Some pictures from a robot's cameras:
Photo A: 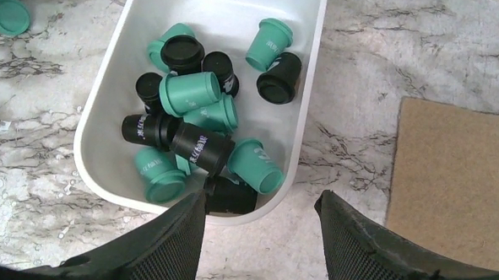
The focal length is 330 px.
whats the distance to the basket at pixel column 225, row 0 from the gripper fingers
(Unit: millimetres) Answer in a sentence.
The Euclidean distance from the gripper fingertips to the basket at pixel column 225, row 0 is 275 mm.
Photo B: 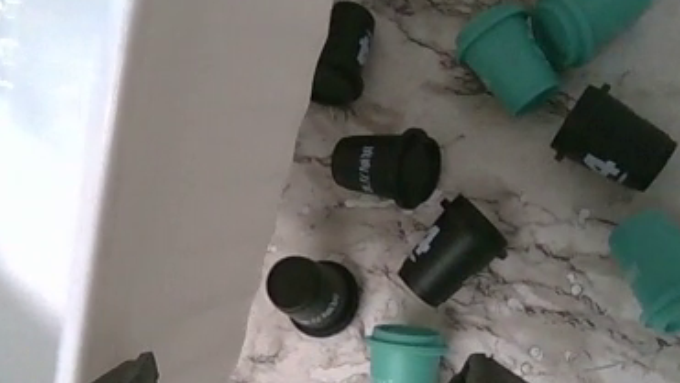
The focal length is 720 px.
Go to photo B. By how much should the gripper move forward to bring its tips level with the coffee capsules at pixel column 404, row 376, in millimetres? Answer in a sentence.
Along the tool axis, the coffee capsules at pixel column 404, row 376 sits beyond the tool tip by 83 mm.
